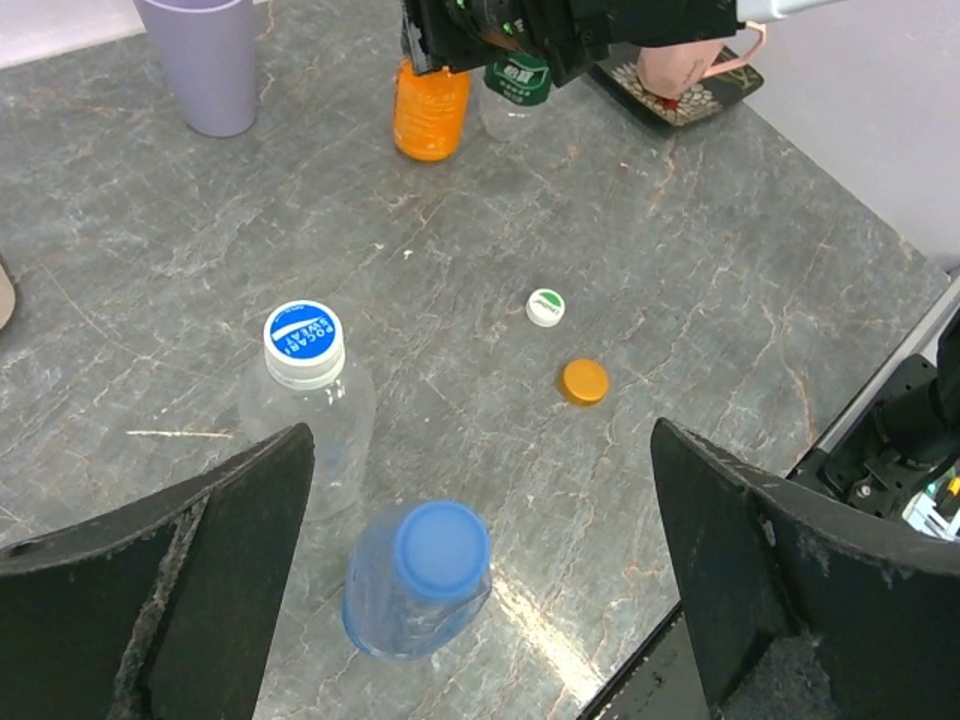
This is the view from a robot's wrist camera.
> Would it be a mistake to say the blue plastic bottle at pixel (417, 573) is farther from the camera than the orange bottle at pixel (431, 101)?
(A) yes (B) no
A
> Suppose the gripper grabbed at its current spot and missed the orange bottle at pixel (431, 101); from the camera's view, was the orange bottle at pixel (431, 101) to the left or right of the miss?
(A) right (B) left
B
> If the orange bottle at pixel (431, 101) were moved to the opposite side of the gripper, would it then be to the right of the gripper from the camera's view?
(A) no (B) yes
B
